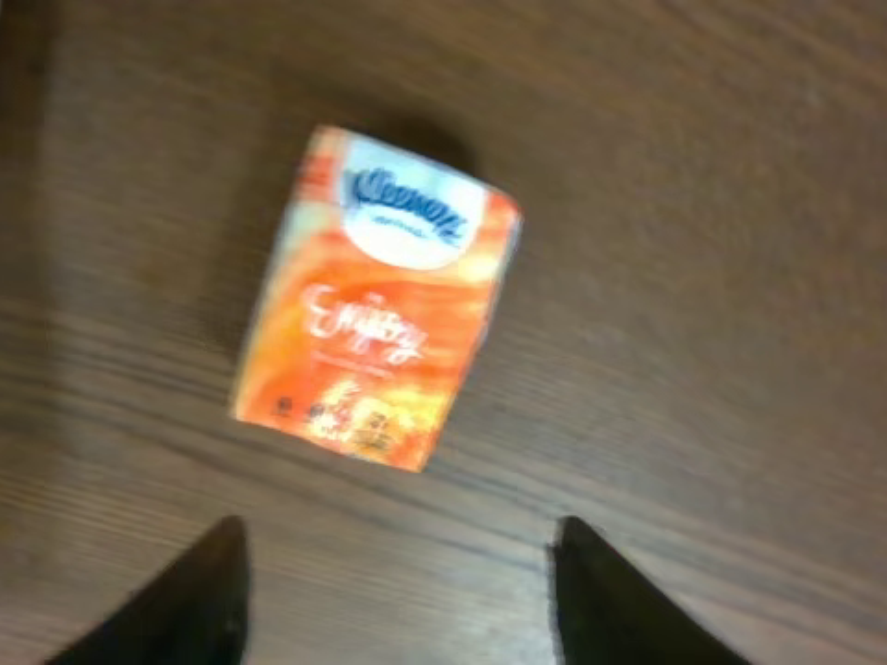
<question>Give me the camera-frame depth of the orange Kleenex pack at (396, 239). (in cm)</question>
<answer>14.2 cm.</answer>
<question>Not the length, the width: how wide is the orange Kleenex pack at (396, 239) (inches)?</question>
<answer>2.2 in.</answer>
